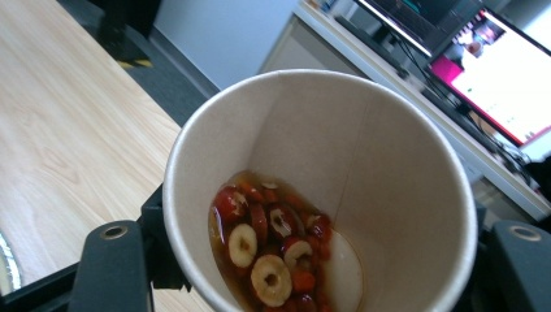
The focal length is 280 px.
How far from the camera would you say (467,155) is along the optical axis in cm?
116.0

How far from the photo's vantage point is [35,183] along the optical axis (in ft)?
0.98

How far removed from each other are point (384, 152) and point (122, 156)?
1.229 ft

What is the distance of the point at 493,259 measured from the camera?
0.06m

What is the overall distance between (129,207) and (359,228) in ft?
1.00

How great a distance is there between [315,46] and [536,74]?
98.5cm

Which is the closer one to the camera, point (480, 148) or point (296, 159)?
point (296, 159)

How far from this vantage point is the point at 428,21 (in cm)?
142.2

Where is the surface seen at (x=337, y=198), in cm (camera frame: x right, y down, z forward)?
(2.7, 1.9, 12.4)

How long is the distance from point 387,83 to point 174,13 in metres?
1.26

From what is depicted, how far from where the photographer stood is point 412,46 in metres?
1.49

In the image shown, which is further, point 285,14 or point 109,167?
point 285,14

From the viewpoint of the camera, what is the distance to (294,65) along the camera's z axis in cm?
142.7

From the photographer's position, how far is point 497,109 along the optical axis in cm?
134.9

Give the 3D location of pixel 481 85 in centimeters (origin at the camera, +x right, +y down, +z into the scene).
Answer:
(99.6, -34.0, 134.9)

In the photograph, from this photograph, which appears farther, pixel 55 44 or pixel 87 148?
pixel 55 44

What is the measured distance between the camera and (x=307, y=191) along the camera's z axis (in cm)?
13.0

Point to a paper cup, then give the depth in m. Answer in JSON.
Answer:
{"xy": [325, 189], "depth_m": 0.125}
